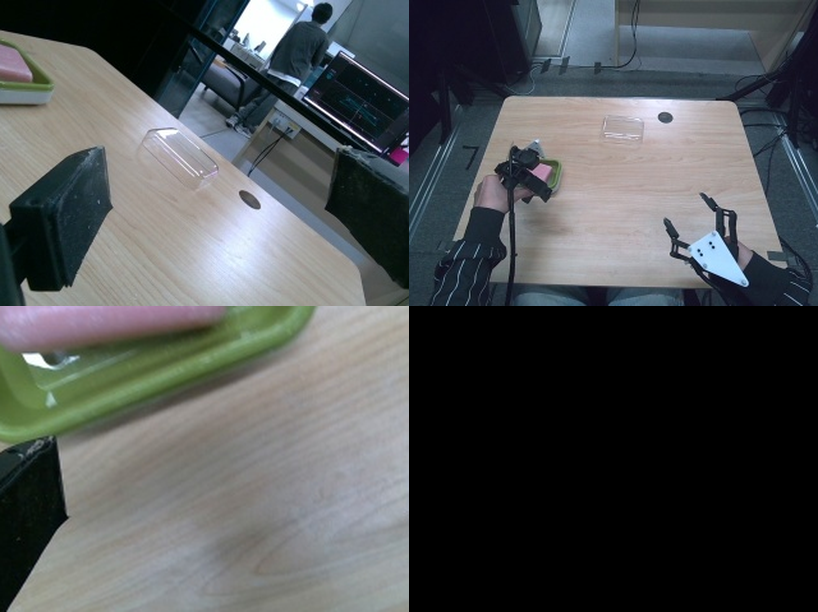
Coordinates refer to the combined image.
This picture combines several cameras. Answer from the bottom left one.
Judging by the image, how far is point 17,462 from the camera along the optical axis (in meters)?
0.076

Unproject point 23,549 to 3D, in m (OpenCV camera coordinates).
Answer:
(-0.039, 0.019, 0.076)

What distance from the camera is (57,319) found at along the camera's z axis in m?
0.102

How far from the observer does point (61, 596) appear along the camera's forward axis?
7.12 inches

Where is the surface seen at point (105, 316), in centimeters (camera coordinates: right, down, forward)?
(-3.0, -4.3, 10.3)

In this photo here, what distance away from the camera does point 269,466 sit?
0.528 feet

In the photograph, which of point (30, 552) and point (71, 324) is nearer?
point (30, 552)

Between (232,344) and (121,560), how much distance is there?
4.63 inches

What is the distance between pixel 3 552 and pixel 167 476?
0.317ft

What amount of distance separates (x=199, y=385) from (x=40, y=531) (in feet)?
0.301

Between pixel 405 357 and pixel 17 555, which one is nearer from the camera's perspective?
pixel 17 555

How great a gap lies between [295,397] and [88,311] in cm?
9.1

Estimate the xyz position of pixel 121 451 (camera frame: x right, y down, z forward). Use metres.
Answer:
(-0.038, -0.003, 0.160)

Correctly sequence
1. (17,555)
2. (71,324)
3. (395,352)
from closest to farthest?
(17,555) < (71,324) < (395,352)

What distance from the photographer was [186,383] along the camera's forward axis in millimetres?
119

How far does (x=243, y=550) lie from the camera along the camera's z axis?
17.2 cm

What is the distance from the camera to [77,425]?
0.402ft

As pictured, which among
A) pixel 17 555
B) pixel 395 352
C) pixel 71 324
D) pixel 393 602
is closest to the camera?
pixel 17 555

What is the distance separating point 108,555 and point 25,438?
0.077 metres

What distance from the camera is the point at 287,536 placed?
17.0 cm

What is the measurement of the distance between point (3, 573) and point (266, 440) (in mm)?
115

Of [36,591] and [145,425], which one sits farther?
[36,591]

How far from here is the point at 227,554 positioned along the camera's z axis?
0.173m
